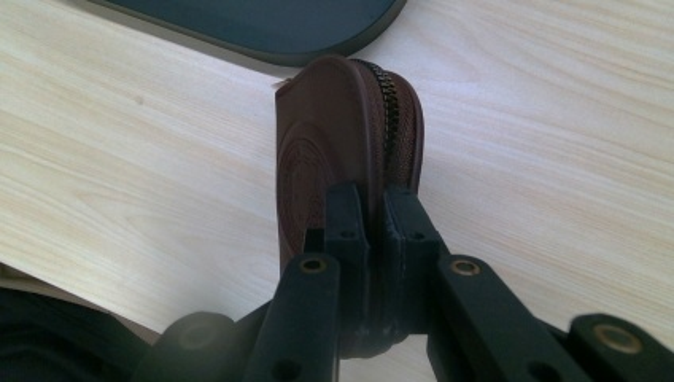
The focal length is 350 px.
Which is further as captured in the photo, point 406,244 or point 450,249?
point 450,249

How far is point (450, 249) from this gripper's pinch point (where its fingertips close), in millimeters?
130

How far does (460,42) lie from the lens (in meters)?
0.208

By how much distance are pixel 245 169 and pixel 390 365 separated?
6.39 inches

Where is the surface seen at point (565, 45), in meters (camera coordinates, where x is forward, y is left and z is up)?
(0.201, -0.134, 0.085)

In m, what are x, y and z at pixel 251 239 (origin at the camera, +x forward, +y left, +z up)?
(0.233, 0.057, -0.033)

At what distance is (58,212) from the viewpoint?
0.811ft

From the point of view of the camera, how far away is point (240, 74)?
224 millimetres

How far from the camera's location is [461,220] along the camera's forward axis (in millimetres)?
218

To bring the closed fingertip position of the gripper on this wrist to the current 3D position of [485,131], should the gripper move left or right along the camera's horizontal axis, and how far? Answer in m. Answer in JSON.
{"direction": "right", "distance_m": 0.083}

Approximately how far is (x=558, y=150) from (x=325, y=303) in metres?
0.205

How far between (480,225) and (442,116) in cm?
7.2

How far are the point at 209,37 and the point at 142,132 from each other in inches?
3.14

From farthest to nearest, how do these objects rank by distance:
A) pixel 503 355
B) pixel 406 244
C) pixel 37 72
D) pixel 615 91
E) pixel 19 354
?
pixel 19 354 → pixel 37 72 → pixel 615 91 → pixel 406 244 → pixel 503 355

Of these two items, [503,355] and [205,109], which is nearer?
[503,355]

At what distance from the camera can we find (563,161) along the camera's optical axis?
208 mm

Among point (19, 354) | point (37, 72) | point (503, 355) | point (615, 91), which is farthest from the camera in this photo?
point (19, 354)

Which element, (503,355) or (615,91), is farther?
(615,91)

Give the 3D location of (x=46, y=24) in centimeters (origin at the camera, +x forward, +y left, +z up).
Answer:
(23.5, 19.8, 11.4)

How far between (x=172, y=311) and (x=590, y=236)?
0.280 m

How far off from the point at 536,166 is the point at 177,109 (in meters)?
0.233

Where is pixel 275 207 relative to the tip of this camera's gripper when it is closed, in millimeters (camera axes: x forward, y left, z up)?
(117, 49, -5)

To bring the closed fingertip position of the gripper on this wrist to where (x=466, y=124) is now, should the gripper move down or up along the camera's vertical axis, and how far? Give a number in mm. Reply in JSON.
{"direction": "up", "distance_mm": 47}

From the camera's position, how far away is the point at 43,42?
0.776 ft

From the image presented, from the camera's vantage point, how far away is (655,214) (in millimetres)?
205

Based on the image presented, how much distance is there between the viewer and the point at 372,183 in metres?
0.099

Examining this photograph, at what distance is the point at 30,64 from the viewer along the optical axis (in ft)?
0.785
